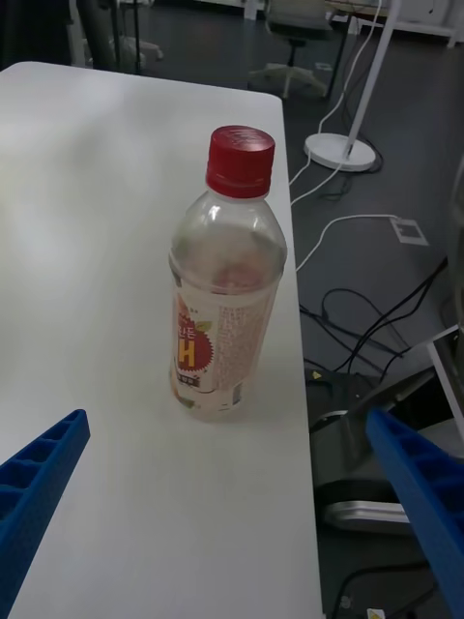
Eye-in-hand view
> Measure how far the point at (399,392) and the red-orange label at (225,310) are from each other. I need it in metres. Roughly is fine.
Approx. 0.51 metres
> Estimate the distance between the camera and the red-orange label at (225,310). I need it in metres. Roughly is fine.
Approx. 0.21 metres
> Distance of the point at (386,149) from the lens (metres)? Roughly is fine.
Approx. 2.58 metres
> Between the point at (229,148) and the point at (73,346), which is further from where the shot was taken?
The point at (73,346)
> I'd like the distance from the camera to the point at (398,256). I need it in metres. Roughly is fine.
Approx. 1.75 metres
